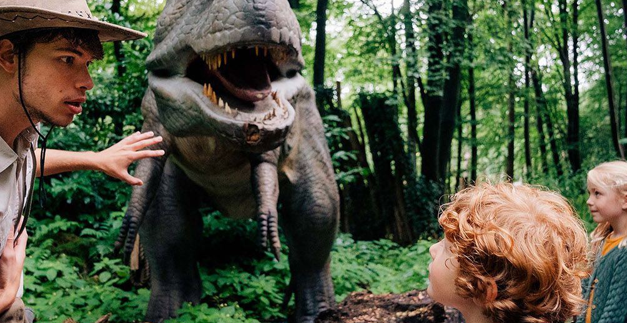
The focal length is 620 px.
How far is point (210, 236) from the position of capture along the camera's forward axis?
20.4 feet

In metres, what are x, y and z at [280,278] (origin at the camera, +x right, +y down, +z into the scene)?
(-0.33, 1.16, 6.09)

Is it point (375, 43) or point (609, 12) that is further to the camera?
point (609, 12)

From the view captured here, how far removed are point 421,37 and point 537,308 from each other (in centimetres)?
997

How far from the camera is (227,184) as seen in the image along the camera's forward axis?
446 centimetres

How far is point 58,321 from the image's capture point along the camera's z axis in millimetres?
4074

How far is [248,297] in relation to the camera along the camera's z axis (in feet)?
18.2

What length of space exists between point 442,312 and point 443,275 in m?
2.35

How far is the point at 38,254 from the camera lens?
17.9 feet

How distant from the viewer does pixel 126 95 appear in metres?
6.98

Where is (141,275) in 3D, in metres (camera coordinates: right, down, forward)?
(-1.61, 1.07, 5.77)

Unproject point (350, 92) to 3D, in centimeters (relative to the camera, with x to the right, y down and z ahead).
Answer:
(107, -197, 1784)

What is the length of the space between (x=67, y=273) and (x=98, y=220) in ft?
5.71

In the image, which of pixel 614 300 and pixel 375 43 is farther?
pixel 375 43

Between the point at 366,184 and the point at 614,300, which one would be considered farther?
the point at 366,184

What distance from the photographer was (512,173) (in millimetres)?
19271

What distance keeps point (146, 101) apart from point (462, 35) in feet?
26.3

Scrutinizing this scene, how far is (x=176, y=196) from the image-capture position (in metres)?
4.58

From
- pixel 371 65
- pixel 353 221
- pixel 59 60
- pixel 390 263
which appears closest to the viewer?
pixel 59 60

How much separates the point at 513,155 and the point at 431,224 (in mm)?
10864

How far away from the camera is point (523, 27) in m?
14.1

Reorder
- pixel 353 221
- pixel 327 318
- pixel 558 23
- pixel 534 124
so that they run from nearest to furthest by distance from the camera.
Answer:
pixel 327 318
pixel 353 221
pixel 558 23
pixel 534 124
